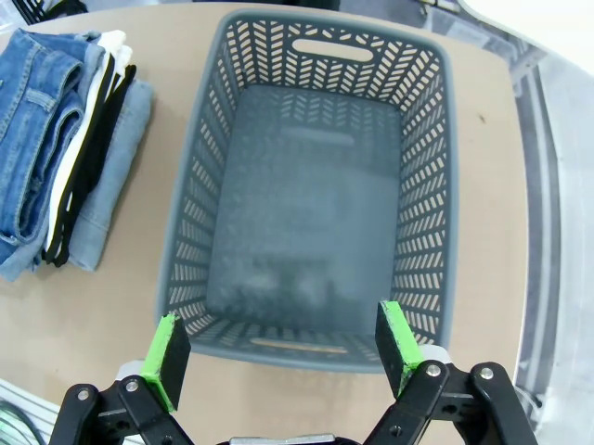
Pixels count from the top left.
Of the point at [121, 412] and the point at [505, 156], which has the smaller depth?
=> the point at [121, 412]
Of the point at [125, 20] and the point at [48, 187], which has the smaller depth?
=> the point at [48, 187]
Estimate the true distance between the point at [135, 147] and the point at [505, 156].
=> about 480 mm
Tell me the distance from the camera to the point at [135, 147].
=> about 352 mm
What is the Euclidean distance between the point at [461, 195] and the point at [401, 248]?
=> about 121 mm
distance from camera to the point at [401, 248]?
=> about 349 mm
